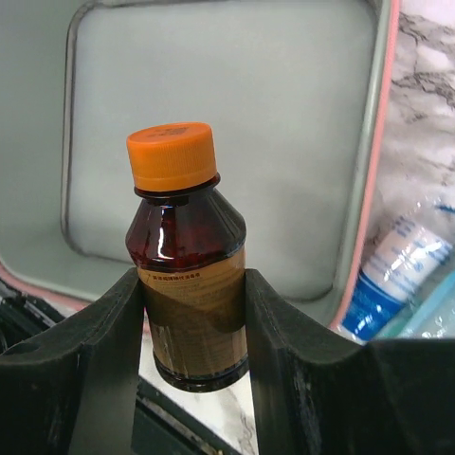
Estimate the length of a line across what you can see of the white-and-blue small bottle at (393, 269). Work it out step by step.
True size ≈ 3.2 cm
Edge pixels: (372, 254), (418, 287)
Size in pixels = √((418 - 372)² + (287 - 254)²) = 57 px
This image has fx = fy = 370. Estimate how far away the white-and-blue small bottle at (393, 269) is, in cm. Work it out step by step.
Depth = focal length · true size / size in pixels = 370 · 3.2 / 57 = 20.8 cm
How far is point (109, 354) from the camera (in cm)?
9.4
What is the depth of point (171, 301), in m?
0.128
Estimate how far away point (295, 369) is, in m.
0.066
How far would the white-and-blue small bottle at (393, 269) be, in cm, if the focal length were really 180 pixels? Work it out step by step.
Depth = focal length · true size / size in pixels = 180 · 3.2 / 57 = 10.1 cm
